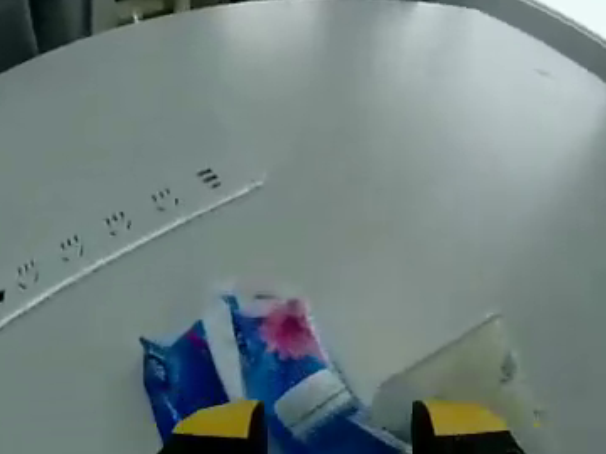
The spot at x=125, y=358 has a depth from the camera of 188 millimetres.
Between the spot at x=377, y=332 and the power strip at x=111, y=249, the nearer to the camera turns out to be the spot at x=377, y=332.
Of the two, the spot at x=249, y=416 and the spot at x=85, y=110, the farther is the spot at x=85, y=110.
